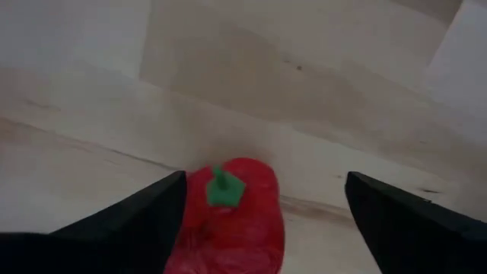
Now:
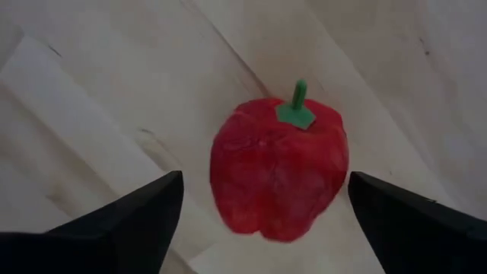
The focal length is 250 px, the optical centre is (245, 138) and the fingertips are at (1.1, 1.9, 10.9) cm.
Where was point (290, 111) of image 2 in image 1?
[219, 191]
